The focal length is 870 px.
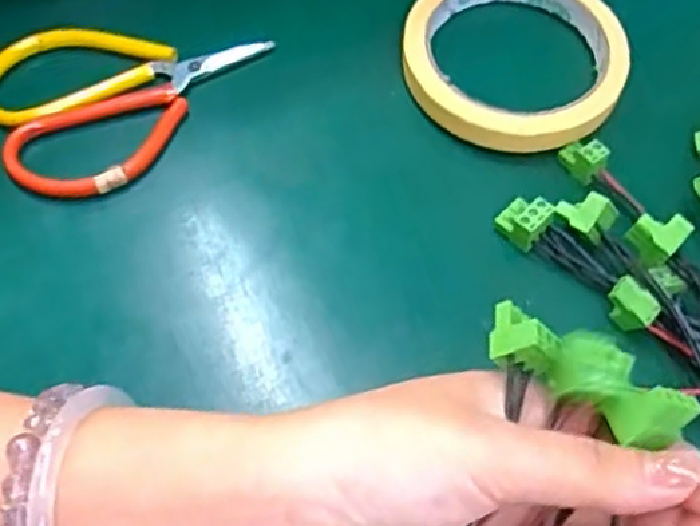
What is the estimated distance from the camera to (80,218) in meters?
0.338

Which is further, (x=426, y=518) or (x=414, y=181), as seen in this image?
(x=414, y=181)

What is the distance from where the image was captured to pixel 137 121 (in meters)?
0.359

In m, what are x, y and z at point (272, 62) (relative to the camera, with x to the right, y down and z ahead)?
(-0.033, -0.086, 0.378)

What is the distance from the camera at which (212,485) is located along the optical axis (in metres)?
0.209

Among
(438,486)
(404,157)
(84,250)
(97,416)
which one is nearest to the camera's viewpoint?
(438,486)

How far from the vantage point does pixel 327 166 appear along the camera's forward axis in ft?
1.177

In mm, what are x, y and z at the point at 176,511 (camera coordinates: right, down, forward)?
(-43, 61, 211)

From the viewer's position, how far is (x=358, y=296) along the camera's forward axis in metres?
0.332

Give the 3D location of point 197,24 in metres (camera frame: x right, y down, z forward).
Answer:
(-0.064, -0.101, 0.376)

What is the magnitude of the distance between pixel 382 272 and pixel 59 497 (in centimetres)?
15.7

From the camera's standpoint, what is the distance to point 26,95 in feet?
1.186

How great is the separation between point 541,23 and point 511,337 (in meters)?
0.219

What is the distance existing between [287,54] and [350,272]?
10.7cm

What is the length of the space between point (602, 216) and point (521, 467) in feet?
0.509

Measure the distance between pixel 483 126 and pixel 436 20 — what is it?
0.065 m

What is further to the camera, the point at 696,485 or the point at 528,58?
the point at 528,58

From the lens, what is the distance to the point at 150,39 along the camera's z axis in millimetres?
371

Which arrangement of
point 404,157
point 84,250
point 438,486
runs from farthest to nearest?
point 404,157
point 84,250
point 438,486

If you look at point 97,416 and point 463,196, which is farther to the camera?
point 463,196

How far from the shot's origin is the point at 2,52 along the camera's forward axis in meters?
0.364

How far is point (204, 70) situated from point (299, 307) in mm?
115

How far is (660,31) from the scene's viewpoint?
417 mm
